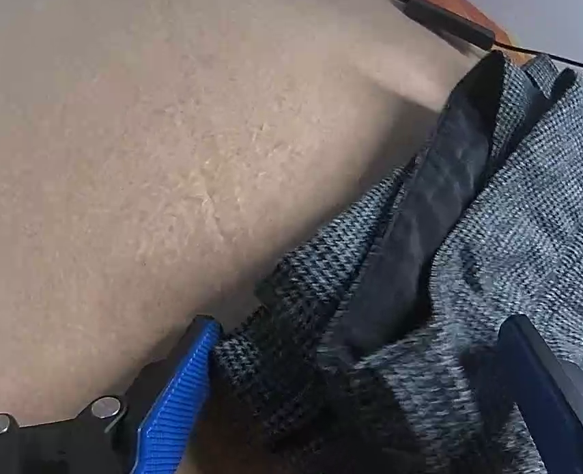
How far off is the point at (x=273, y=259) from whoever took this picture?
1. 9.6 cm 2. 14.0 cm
2. 14.0 cm
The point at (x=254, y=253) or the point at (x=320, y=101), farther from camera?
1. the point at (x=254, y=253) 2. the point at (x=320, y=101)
2. the point at (x=320, y=101)
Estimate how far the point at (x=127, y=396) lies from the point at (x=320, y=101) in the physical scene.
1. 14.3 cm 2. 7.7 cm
1. 14.3 cm
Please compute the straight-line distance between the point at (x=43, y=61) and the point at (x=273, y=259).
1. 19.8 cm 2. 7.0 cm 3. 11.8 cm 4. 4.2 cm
3. 11.8 cm
